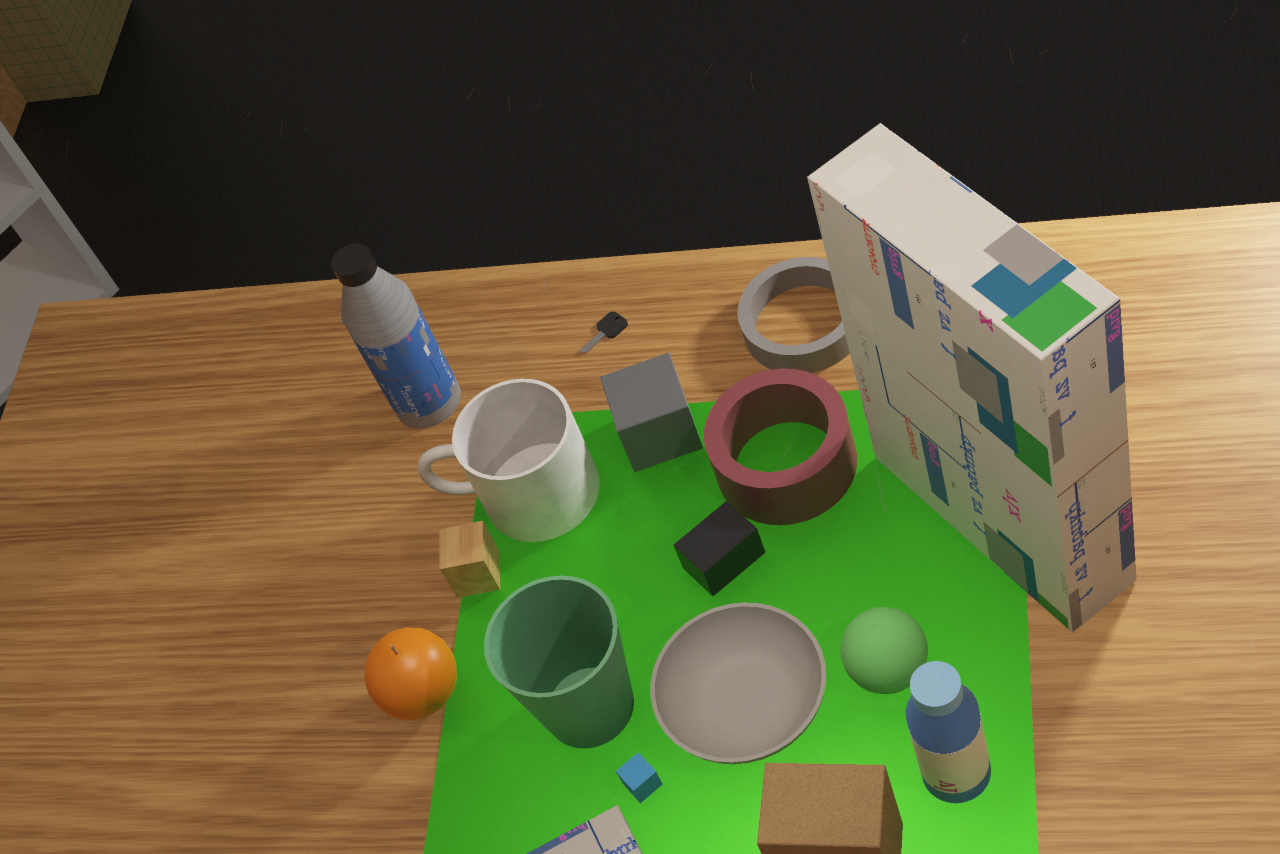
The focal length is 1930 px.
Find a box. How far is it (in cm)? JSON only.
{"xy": [828, 810], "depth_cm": 114.0}
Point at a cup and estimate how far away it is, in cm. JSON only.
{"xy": [559, 654], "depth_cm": 131.7}
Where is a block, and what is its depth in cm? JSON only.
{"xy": [719, 548], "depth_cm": 133.0}
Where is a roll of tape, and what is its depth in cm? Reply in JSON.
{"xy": [773, 287], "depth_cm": 148.4}
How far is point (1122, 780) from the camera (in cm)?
120.1
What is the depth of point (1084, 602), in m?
1.248
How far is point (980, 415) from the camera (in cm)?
115.7
